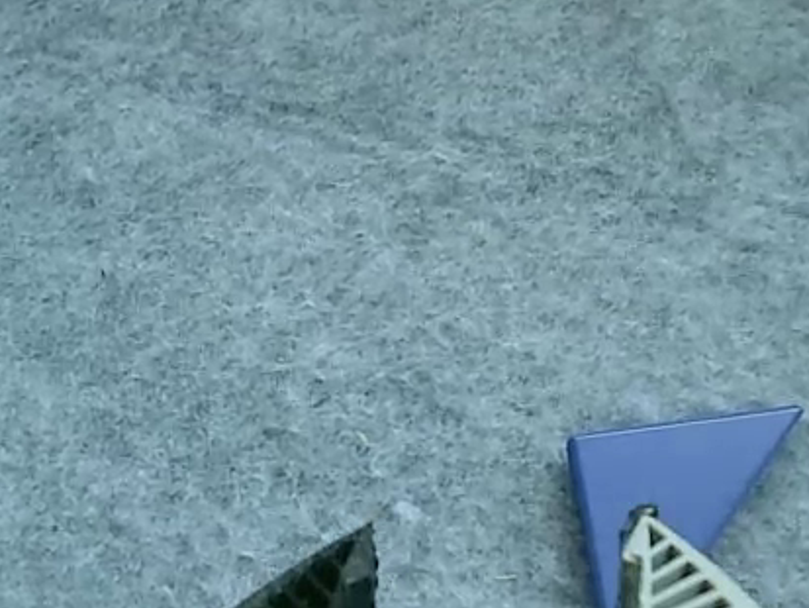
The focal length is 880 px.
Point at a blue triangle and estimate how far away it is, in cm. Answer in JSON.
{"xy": [670, 471], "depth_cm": 17.3}
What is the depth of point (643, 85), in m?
0.21
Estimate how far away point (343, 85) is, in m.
0.22
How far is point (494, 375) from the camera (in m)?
0.19
